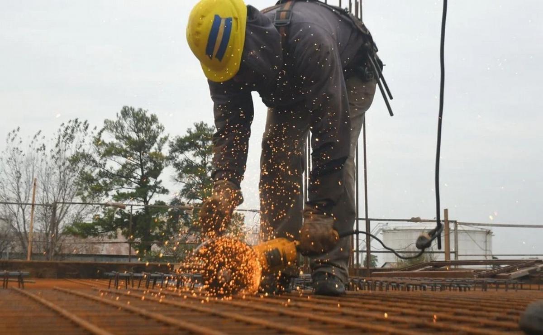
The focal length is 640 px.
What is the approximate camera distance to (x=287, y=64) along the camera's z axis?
3.31 m

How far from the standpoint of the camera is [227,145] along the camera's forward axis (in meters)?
3.44

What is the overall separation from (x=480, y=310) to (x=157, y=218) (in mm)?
14731

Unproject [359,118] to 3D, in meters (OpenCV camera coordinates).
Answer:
(0.53, -0.30, 3.91)

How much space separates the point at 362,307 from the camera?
2.33 meters

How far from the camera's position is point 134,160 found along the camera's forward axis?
21266 millimetres

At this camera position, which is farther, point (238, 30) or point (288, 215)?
point (288, 215)

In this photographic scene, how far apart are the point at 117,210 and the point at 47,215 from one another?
100 inches

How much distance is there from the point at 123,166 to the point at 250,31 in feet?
62.1

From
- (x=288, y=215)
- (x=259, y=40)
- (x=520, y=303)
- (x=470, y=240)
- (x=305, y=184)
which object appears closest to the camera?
(x=520, y=303)

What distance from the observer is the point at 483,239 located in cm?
1131

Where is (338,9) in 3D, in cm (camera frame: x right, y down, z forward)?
(38, -89, 363)

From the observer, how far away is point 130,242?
9711mm

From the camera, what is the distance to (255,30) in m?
3.06

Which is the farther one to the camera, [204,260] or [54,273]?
[54,273]

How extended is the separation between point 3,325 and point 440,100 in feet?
6.95

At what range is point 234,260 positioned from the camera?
2756mm

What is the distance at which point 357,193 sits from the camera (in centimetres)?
752

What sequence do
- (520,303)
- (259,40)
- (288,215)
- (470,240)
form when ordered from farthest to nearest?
(470,240) > (288,215) > (259,40) > (520,303)

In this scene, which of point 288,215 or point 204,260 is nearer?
point 204,260

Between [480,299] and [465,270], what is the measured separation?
4.55 m

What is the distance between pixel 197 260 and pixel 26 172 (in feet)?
67.7

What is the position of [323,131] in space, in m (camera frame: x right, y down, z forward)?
(0.25, -0.17, 3.09)
